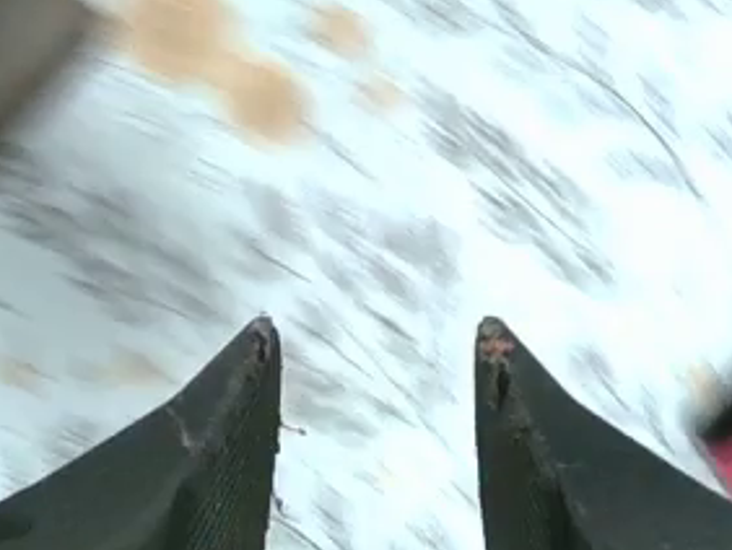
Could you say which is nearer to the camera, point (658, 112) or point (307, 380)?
point (307, 380)

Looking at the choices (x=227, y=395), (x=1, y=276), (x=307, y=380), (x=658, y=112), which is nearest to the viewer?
(x=227, y=395)

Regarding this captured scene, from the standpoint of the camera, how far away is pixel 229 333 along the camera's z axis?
36.3 centimetres

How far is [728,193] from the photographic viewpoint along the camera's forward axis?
40.4 cm

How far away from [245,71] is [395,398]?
130mm

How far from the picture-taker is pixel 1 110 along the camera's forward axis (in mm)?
339

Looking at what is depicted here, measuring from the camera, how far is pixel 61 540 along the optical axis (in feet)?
0.243

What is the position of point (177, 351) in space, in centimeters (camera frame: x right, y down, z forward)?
(-6.5, 2.6, 35.9)

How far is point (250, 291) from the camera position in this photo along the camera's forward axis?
1.194 ft

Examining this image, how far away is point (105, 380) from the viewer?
0.355 m

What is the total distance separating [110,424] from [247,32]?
144mm

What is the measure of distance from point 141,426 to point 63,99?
0.872 feet

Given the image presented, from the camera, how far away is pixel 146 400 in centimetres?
35.8

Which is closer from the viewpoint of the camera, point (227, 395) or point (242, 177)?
point (227, 395)

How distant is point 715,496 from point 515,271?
302 millimetres

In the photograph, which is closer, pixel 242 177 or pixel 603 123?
pixel 242 177

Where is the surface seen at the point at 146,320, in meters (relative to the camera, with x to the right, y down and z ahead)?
(-0.076, 0.015, 0.356)

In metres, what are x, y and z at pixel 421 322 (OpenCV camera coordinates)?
(0.021, 0.017, 0.379)

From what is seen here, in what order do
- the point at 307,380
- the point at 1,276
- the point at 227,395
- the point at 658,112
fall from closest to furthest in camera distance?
the point at 227,395 → the point at 1,276 → the point at 307,380 → the point at 658,112

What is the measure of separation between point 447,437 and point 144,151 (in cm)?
15.2

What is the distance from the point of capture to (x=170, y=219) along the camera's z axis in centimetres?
35.6

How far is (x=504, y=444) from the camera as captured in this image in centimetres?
11.3

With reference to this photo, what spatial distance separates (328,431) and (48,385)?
9.9 cm
